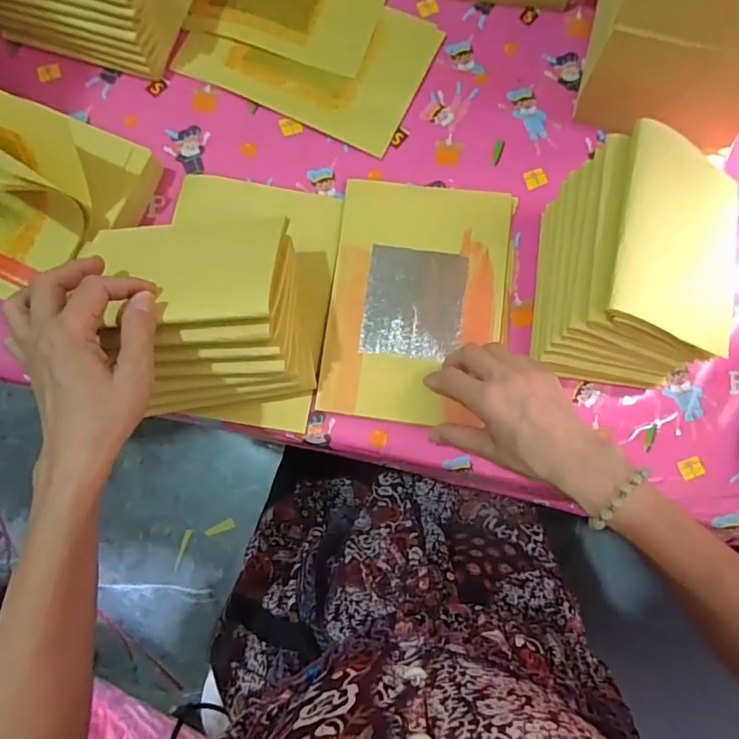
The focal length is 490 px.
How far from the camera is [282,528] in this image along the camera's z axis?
1.881ft

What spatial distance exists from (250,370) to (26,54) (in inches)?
16.56

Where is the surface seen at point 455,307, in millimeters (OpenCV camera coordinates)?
(82, -58, 469)

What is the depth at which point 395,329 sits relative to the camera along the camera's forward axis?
0.464 m

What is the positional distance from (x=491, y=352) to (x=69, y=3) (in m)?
0.490

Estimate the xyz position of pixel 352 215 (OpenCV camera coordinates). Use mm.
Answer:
(-16, -148, 490)

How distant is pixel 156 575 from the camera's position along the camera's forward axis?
1.131 m

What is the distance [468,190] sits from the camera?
0.499m

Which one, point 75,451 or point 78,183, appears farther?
point 78,183

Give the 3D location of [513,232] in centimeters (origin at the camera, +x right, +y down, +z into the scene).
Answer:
(14.3, -13.4, 49.1)

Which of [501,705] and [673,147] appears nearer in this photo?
[501,705]

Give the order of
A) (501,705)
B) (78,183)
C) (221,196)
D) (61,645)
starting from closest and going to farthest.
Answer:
(501,705), (61,645), (78,183), (221,196)

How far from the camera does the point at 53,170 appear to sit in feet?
1.424

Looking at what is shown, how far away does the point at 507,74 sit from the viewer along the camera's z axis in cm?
53.2

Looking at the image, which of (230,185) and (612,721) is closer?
(612,721)

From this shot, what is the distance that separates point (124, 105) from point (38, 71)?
92mm

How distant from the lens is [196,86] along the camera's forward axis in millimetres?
523

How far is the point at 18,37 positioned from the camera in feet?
1.727

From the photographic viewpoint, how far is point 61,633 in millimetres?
302

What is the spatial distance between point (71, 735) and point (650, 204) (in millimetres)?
540

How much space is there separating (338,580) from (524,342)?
0.289 meters

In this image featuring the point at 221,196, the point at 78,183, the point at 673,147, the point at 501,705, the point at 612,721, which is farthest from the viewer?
the point at 221,196

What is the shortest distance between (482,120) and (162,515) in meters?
1.067
